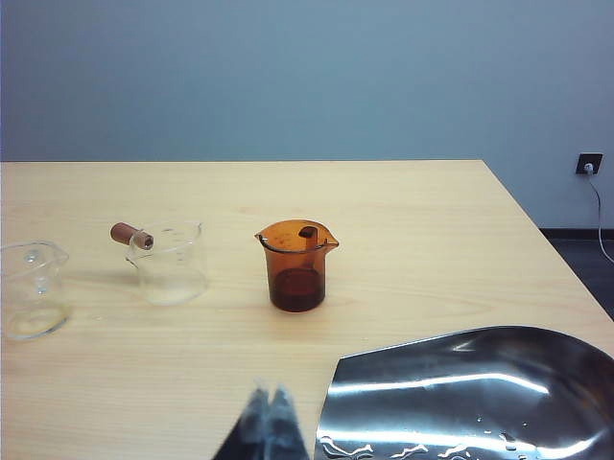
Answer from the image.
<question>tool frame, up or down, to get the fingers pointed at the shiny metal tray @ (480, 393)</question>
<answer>down</answer>
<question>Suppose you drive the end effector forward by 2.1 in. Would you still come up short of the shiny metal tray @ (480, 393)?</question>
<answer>yes</answer>
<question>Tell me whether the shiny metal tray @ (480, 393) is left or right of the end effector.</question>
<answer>right</answer>
